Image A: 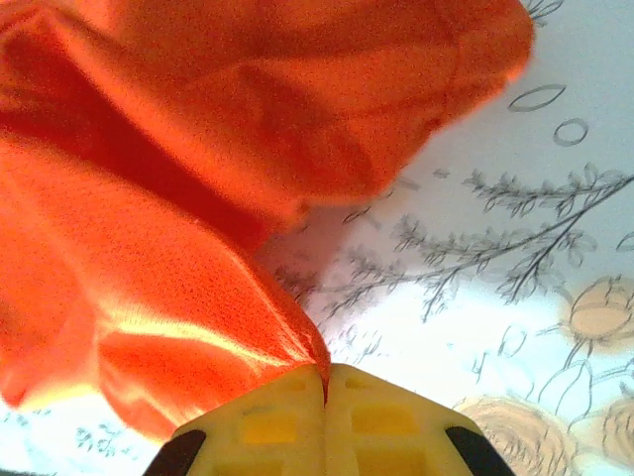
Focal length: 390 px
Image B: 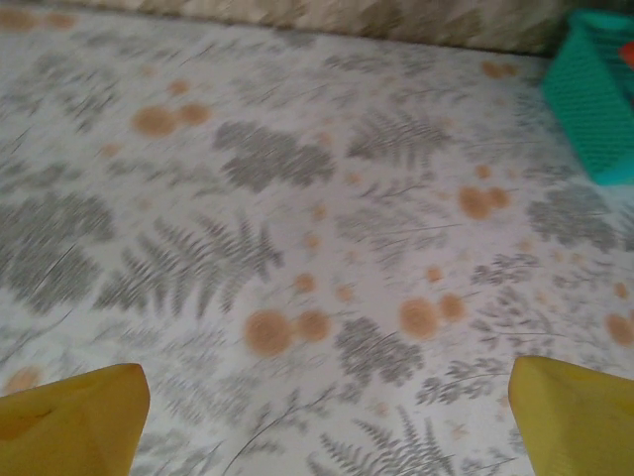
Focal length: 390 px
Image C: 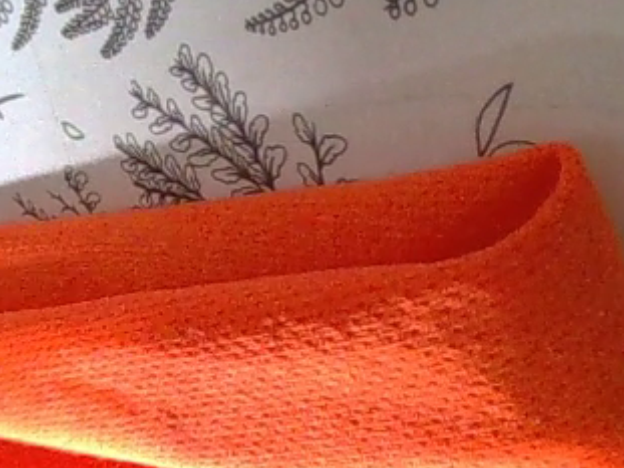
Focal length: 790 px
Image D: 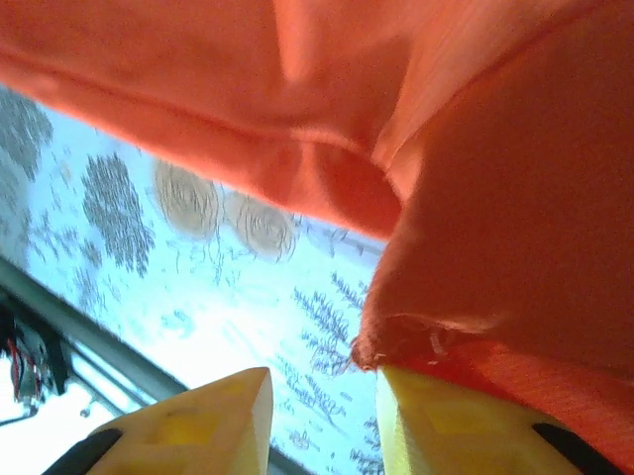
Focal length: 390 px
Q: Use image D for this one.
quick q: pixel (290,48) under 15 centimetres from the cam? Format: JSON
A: {"result": true}
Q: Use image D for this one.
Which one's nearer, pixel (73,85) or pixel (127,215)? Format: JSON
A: {"result": "pixel (73,85)"}
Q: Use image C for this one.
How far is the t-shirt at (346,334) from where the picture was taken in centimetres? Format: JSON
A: {"result_cm": 8.4}
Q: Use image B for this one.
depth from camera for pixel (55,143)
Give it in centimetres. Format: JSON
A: {"result_cm": 34.7}
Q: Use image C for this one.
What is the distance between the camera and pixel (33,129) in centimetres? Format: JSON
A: {"result_cm": 12.0}
